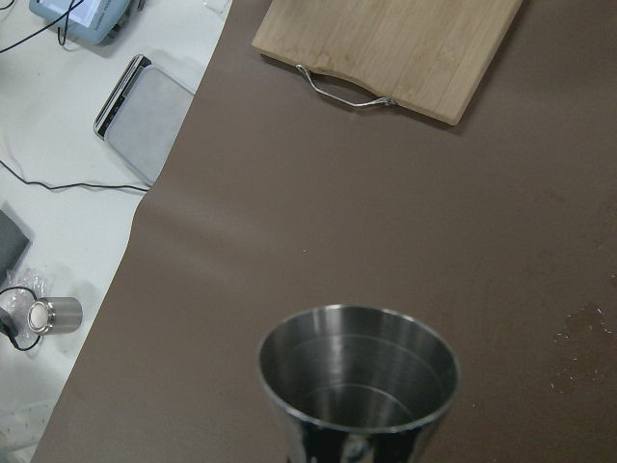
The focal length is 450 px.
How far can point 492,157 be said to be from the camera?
400 millimetres

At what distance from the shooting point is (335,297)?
0.43m

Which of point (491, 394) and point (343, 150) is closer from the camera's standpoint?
point (491, 394)

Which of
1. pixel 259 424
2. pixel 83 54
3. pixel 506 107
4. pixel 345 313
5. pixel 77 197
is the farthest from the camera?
pixel 83 54

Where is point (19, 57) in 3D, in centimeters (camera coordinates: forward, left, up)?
(86.1, 55.9, 34.2)

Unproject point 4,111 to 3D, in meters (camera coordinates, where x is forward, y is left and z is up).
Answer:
(0.849, 0.580, 0.234)

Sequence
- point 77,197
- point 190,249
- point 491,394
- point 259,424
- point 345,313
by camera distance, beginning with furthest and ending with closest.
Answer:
point 77,197 > point 190,249 > point 259,424 > point 491,394 > point 345,313

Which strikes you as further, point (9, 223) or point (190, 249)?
point (9, 223)

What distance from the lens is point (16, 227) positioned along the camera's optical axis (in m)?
0.75

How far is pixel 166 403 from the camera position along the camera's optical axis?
480 mm

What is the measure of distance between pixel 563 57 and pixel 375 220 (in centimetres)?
21.6

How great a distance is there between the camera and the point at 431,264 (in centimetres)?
40.3

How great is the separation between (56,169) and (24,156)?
0.09 metres

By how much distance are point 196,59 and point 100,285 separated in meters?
0.36

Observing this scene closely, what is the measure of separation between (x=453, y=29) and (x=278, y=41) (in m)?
0.19

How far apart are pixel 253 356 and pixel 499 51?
0.37 m

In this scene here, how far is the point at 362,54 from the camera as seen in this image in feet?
1.49

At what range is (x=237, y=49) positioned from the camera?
52.9 centimetres

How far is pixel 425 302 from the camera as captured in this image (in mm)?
399

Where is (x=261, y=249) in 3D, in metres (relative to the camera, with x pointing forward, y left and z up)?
(0.470, 0.050, -0.016)

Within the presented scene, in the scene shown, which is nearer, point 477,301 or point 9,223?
point 477,301

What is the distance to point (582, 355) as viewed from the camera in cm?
34.8

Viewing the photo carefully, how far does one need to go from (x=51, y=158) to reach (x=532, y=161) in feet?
2.46
